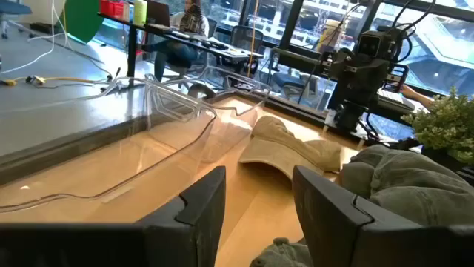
From the jaws, how far left or right is the grey-green cap seen at (415, 188)? Answer in a sentence.
Lining my fingers up with the grey-green cap seen at (415, 188) takes a sideways move of 21.6 cm right.
From the jaws, how far left or right is the lone beige cap seen at (285, 144)? Answer in a sentence.
Lining my fingers up with the lone beige cap seen at (285, 144) takes a sideways move of 7.3 cm right.
Along the approach axis only, how far from the fingertips to the grey-green cap seen at (415, 188)? Answer in a sentence.
Along the tool axis, the grey-green cap seen at (415, 188) sits beyond the tool tip by 16.9 cm.
